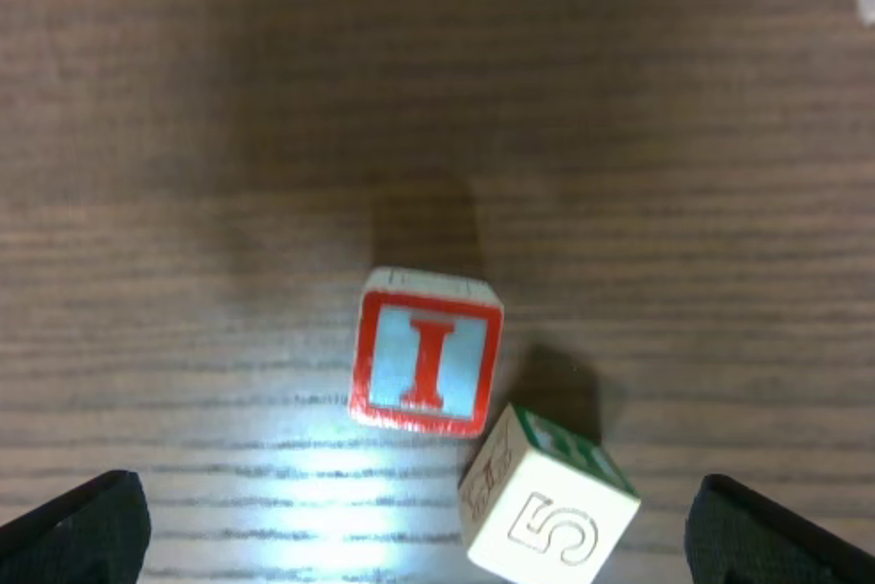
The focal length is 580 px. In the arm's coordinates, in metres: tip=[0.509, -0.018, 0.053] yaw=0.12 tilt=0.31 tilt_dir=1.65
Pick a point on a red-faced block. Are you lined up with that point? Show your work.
Red-faced block: pixel (430, 332)
Spot straight below the gripper: (406, 433)
Gap right in the image ~ 0.005 m
Gap up in the image ~ 0.023 m
Image right, in the arm's axes = (cos(yaw), sin(yaw)) = (cos(0.12), sin(0.12)) = (0.993, 0.120)
Image up, in the arm's axes = (-sin(yaw), cos(yaw)) = (-0.120, 0.993)
Move = gap right * image right + gap up * image up = 0.005 * (0.993, 0.120) + 0.023 * (-0.120, 0.993) = (0.002, 0.023) m
New position = tip + move = (0.509, -0.018) + (0.002, 0.023) = (0.511, 0.005) m
Distance to move = sqrt(0.002**2 + 0.023**2) = 0.023 m
Lined up (within 0.02 m)? 0.023 >= 0.02, so no
